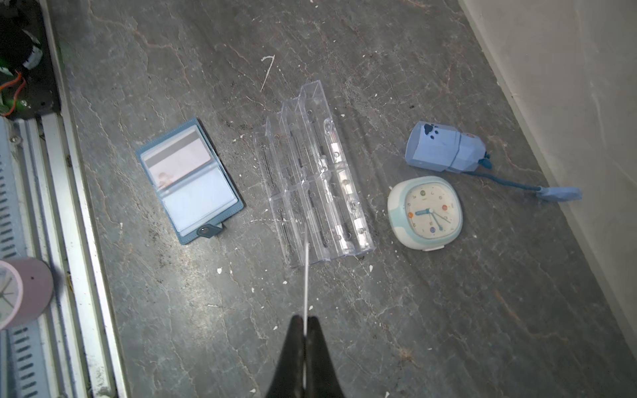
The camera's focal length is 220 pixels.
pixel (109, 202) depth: 333 millimeters
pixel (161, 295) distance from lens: 317 millimeters
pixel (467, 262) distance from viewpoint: 347 millimeters
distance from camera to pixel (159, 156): 338 millimeters
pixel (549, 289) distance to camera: 348 millimeters
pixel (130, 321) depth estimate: 310 millimeters
